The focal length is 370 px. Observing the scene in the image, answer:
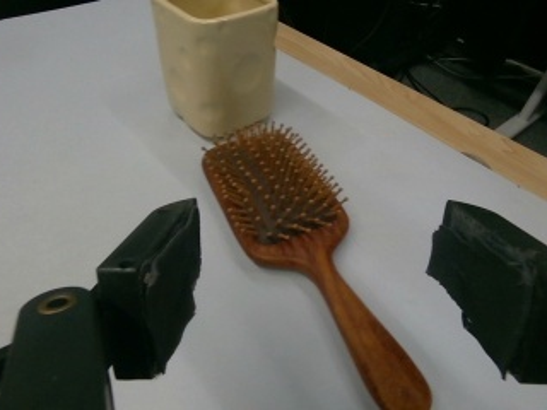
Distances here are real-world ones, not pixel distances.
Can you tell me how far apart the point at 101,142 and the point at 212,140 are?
99 mm

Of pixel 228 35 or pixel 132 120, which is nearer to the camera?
pixel 228 35

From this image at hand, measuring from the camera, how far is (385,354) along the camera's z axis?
200 mm

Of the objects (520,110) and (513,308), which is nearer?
(513,308)

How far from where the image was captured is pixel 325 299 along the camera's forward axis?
229 millimetres

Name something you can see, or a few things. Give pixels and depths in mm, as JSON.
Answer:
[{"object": "hairbrush", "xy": [296, 231], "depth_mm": 254}, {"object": "cup", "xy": [214, 64], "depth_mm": 288}]

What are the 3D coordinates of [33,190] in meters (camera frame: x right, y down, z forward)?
(-0.189, -0.011, 0.294)

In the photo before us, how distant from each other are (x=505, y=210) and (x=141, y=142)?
0.32 meters

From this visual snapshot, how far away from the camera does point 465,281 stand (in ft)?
0.28

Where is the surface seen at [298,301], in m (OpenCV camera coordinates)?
(0.016, 0.062, 0.239)

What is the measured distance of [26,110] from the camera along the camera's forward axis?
0.36 meters

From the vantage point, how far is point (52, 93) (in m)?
0.39

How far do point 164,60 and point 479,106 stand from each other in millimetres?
1605

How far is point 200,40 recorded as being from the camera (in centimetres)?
27.2

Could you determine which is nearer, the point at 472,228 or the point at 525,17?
the point at 472,228

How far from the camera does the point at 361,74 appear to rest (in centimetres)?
48.4

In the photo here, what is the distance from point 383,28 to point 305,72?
4.216 feet

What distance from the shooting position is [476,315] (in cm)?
8.3
